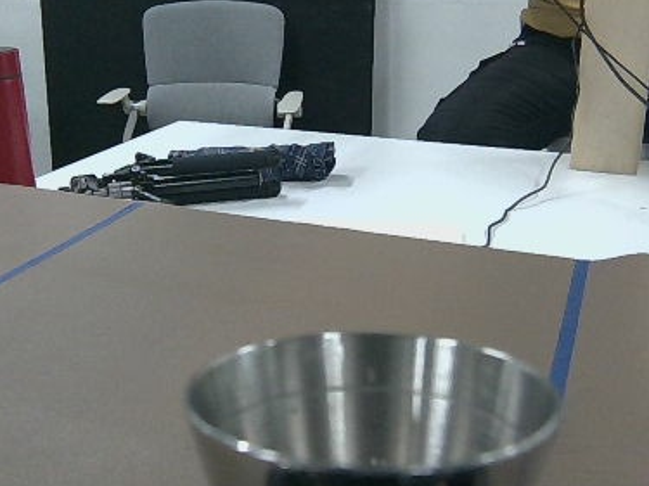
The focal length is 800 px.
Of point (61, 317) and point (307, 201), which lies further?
point (307, 201)

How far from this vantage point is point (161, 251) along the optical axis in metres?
0.650

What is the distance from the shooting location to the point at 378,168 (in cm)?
121.7

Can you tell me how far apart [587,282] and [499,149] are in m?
0.753

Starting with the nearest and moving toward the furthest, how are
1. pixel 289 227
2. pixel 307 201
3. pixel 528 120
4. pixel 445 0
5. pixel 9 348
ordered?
pixel 9 348 < pixel 289 227 < pixel 307 201 < pixel 528 120 < pixel 445 0

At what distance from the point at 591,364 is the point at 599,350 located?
1.9 cm

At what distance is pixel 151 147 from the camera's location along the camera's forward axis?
4.342 ft

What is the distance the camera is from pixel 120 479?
387mm

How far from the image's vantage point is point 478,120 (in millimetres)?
1409

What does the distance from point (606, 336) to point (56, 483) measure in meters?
0.338

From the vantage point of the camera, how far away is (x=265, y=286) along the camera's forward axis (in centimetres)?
59.0

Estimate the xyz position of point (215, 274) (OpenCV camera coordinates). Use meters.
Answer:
(-0.083, 0.024, 0.610)

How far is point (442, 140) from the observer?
1.400m

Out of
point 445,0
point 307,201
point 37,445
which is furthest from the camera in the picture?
point 445,0

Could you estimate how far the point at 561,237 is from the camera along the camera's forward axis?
37.42 inches

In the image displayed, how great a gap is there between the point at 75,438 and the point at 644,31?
98.3cm

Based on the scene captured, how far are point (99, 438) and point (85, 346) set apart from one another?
0.102 metres

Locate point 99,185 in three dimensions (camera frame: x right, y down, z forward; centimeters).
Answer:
(-28.5, -7.2, 100.8)

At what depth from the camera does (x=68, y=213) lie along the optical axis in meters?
0.734

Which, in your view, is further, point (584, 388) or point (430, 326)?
point (430, 326)

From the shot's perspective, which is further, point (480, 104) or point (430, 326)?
point (480, 104)

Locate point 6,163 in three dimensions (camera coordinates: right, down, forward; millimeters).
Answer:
(-359, -90, 892)

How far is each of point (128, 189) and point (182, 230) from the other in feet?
1.112
